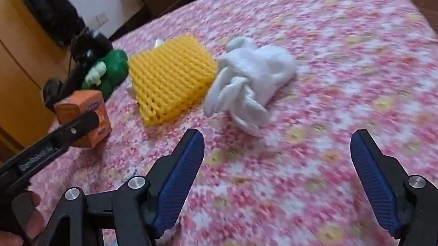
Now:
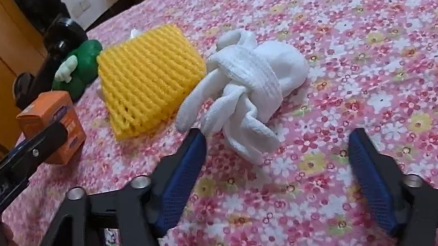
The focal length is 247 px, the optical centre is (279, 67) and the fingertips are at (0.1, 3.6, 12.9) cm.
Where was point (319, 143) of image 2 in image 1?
[302, 121]
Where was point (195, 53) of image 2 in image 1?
[209, 58]
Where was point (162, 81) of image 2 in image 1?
[183, 79]
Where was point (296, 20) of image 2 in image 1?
[290, 29]
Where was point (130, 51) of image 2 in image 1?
[156, 56]
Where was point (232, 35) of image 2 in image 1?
[237, 41]
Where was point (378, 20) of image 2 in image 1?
[356, 26]
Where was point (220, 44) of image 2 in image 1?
[228, 48]
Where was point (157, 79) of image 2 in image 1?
[178, 77]
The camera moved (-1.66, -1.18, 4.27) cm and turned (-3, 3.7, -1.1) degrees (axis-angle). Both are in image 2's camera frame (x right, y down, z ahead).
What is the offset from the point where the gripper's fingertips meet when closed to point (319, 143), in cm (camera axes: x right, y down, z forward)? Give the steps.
Same point in image 1: (302, 121)
Lens distortion: small
Corrected for the turn = (302, 121) rotated by (3, -3.7, 1.1) degrees = (285, 108)
Disparity in y = 108 - 143 = -35 px
Pixels from centre = 108 - 67 = 41 px
Depth = (focal length * move down - pixels from centre * move ahead) / disparity = (247 * (-1.18) - 41 * 4.27) / (-35) = (-291.46 - 175.07) / (-35) = -466.53 / (-35) = 13.3 cm
Right of the camera: about 2.3 cm
Down from the camera: about 4.3 cm
From the fingertips = (right, down, depth) - fingertips = (2.3, 4.3, 13.3) - (0.1, 3.6, 12.9) = (2.2, 0.7, 0.4) cm
Would closing now pinch that exact spot? maybe
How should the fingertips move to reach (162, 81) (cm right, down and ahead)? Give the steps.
Same point in image 1: (183, 79)
Lens distortion: significant, but it mostly cancels in the depth
Corrected for the turn = (183, 79) rotated by (3, -3.7, 1.1) degrees = (164, 64)
Disparity in y = 64 - 81 = -17 px
Pixels from centre = 64 - 67 = -3 px
Depth = (focal length * move down - pixels from centre * move ahead) / disparity = (247 * (-1.18) - (-3) * 4.27) / (-17) = (-291.46 - (-12.81)) / (-17) = -278.65 / (-17) = 16.4 cm
Right of the camera: about -8.4 cm
Down from the camera: about 1.0 cm
From the fingertips = (right, down, depth) - fingertips = (-8.4, 1.0, 16.4) - (0.1, 3.6, 12.9) = (-8.5, -2.6, 3.5) cm
Would closing now pinch that exact spot? no
